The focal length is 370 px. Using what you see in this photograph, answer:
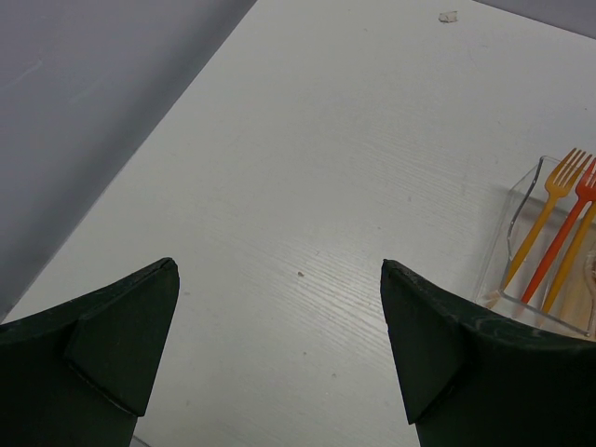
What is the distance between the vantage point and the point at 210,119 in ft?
1.535

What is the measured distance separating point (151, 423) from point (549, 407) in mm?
365

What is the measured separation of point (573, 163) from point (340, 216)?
232 mm

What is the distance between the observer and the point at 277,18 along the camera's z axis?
0.534 metres

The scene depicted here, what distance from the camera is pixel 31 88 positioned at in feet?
1.123

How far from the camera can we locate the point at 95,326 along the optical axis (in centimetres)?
8.8

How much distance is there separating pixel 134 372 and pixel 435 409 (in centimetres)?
8.5

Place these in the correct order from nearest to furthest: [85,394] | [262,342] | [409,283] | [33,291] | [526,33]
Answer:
1. [85,394]
2. [409,283]
3. [262,342]
4. [33,291]
5. [526,33]

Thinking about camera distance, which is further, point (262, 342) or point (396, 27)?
point (396, 27)

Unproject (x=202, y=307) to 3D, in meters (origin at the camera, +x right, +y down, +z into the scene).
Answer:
(-0.091, 0.083, 0.377)

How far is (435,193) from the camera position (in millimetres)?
419

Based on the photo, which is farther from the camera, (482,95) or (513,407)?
(482,95)

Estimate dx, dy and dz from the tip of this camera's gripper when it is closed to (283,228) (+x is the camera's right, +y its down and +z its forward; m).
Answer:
(-0.003, -0.015, 0.258)

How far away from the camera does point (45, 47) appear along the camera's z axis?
13.30 inches

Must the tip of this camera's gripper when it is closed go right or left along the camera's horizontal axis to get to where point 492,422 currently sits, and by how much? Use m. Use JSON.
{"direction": "right", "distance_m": 0.044}

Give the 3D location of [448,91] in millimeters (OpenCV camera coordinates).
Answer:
(205, -176, 473)

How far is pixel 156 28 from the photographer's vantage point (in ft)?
1.473

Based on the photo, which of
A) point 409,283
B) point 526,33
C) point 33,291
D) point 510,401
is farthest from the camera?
point 526,33

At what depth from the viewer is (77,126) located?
0.406m

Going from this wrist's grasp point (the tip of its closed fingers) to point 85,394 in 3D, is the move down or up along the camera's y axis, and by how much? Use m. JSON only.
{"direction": "down", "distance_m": 0.022}

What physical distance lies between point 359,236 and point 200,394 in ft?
0.746

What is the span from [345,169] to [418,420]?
35.3 centimetres

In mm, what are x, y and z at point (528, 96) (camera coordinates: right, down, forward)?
(307, -169, 468)

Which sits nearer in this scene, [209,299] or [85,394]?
[85,394]

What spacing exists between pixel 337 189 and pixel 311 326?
15.8 cm

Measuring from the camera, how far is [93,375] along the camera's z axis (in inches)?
3.43

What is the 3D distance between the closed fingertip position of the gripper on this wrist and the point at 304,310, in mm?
235
